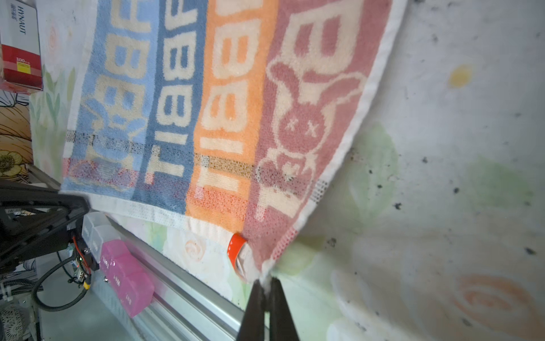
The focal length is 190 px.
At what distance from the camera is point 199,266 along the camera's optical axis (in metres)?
0.182

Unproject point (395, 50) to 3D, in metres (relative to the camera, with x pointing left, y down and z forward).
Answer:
(-0.063, -0.060, 0.093)

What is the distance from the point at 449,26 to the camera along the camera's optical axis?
84 millimetres

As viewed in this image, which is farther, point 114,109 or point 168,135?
point 114,109

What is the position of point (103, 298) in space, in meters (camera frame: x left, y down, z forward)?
(0.261, 0.175, 0.303)

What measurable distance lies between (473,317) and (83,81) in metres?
0.412

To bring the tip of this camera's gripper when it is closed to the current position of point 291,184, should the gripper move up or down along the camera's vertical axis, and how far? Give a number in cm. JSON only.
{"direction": "up", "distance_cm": 4.8}

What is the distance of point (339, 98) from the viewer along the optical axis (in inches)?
4.15

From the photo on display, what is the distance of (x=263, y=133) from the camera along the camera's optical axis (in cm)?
13.0

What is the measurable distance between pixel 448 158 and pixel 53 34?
534 mm

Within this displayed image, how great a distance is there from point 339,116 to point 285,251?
0.089 m

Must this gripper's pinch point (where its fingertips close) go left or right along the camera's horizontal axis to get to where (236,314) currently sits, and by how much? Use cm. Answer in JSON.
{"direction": "left", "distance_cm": 2.6}

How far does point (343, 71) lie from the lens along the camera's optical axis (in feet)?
0.339

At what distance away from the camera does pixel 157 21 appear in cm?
17.4

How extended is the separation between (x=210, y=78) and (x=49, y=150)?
453 mm

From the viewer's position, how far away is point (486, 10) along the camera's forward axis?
7.8cm

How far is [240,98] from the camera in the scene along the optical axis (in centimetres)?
13.6

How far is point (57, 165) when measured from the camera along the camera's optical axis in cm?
36.3

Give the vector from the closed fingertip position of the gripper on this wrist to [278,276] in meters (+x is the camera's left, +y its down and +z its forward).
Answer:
(-0.009, 0.015, 0.045)

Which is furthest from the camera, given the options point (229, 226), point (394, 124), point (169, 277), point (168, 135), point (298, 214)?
point (169, 277)

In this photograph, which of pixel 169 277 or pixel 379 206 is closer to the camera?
pixel 379 206

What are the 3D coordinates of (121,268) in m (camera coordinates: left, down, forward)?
(0.168, 0.095, 0.221)

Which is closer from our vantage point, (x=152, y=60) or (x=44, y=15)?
(x=152, y=60)

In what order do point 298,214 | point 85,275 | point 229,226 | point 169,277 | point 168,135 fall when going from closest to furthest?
1. point 298,214
2. point 229,226
3. point 168,135
4. point 169,277
5. point 85,275

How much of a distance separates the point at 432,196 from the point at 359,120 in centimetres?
4.9

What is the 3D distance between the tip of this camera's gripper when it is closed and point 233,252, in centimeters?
5.7

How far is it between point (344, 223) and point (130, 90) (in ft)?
0.789
